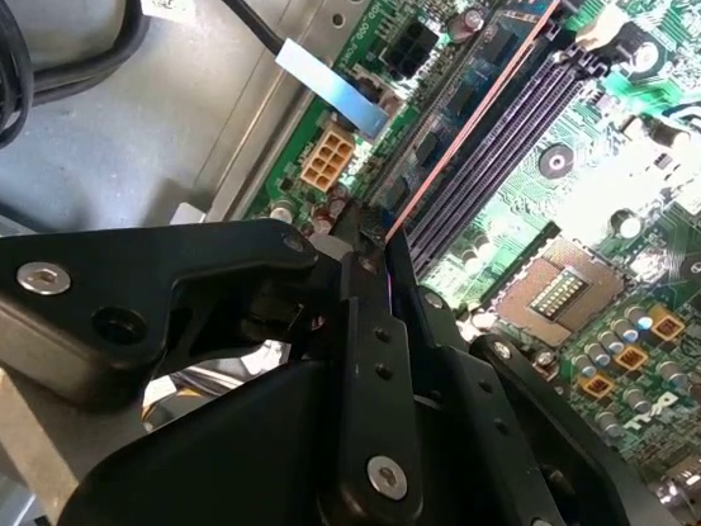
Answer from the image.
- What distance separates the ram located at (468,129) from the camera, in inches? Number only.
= 6
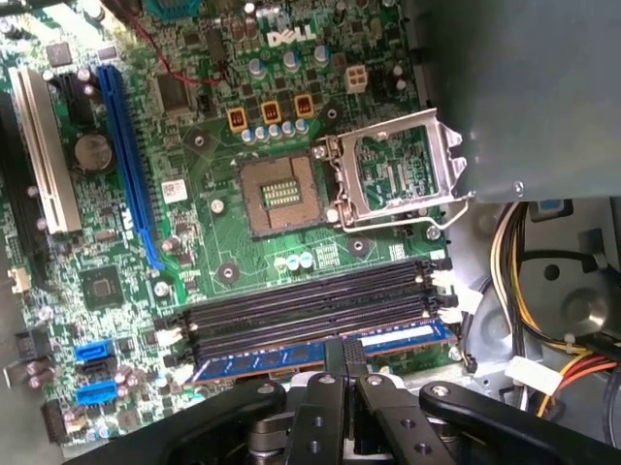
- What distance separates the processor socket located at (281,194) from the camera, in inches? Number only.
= 8
